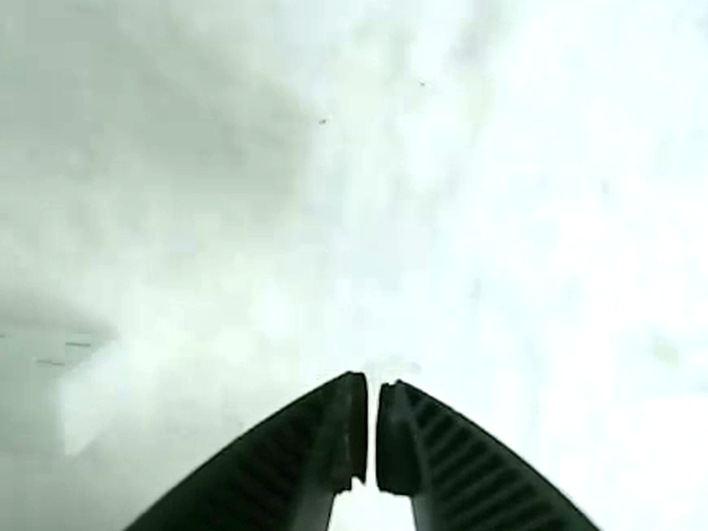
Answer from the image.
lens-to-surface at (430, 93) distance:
17.1 cm
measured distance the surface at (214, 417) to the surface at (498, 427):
7.5 cm
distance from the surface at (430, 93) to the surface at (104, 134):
7.7 cm
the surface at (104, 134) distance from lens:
18.1 cm
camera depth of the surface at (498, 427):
19.0 cm
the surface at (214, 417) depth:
19.7 cm
